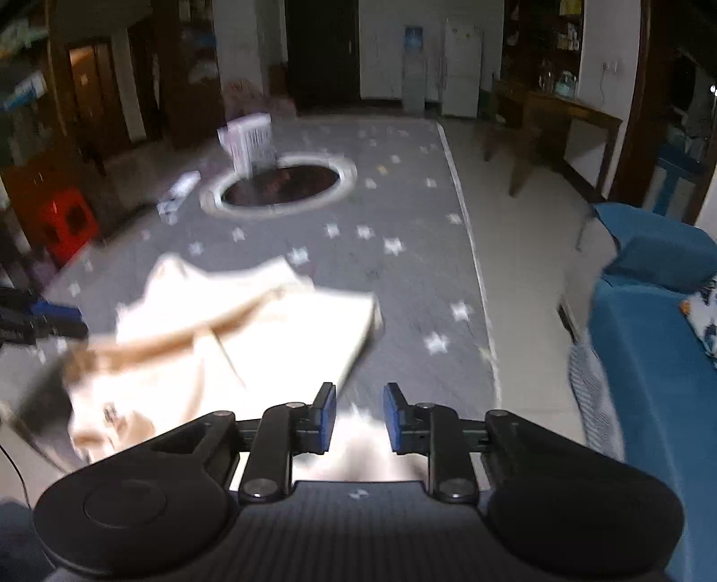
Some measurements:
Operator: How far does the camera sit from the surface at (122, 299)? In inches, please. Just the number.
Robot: 14.5
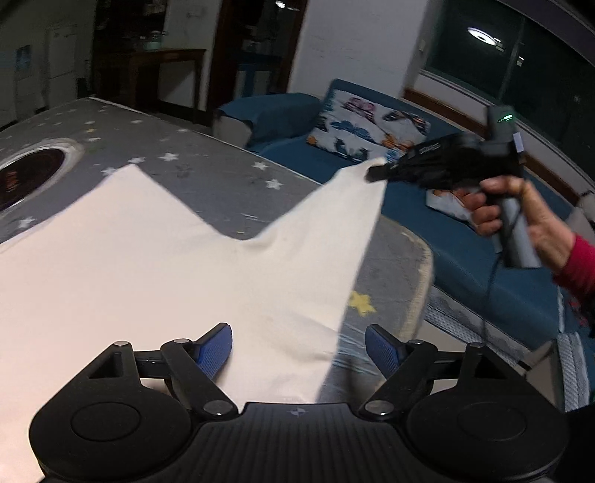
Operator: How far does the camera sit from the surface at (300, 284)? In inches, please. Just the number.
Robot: 8.6
